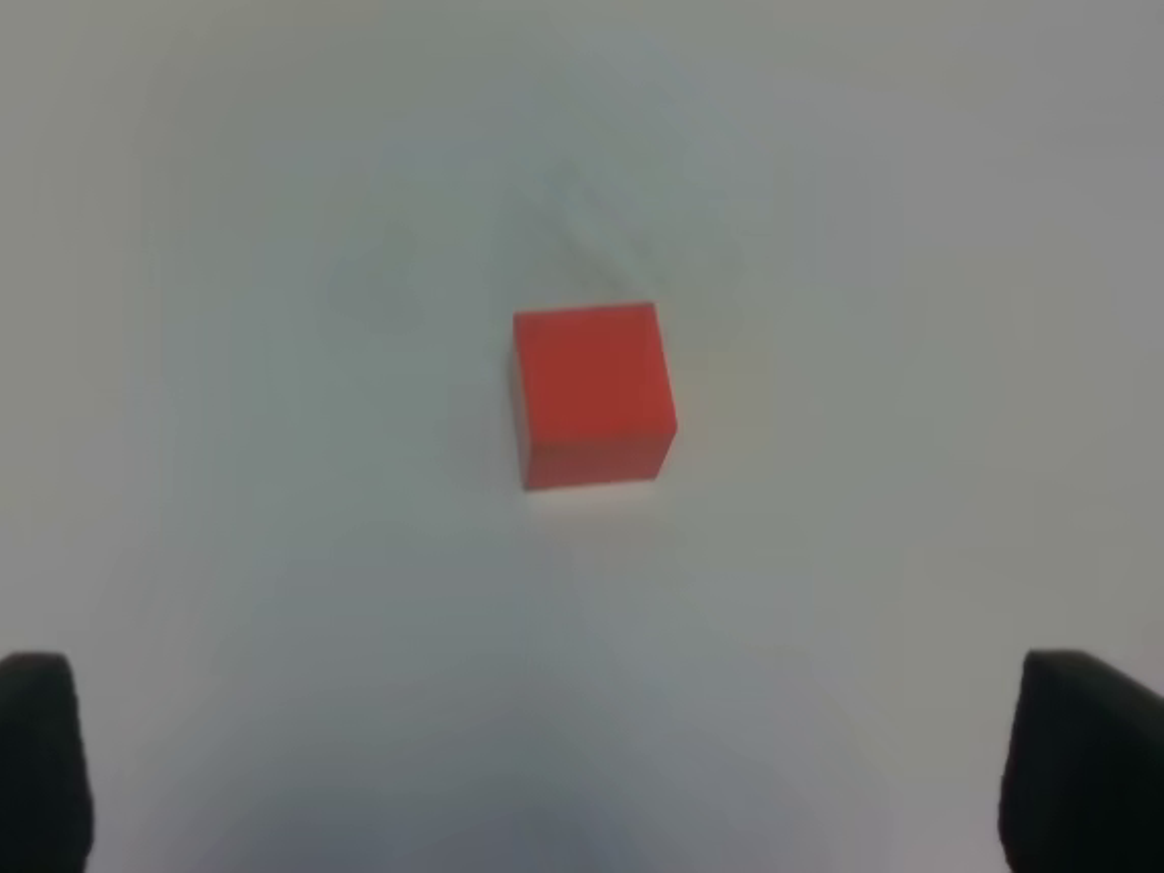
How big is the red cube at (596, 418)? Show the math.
Physical span ≈ 5.1 cm
Opposite edges: (587, 308), (602, 482)
Span in pixels = sqrt((602 - 587)^2 + (482 - 308)^2) = 175 px
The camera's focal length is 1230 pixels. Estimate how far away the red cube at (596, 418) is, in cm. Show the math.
Distance from the camera = focal length * physical span / span in pixels = 1230 * 5.1 / 175 = 35.8 cm
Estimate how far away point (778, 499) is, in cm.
36.3
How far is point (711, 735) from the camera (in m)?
0.331
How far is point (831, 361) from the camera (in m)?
0.386
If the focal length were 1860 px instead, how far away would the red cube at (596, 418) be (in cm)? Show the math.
Distance from the camera = focal length * physical span / span in pixels = 1860 * 5.1 / 175 = 54.2 cm
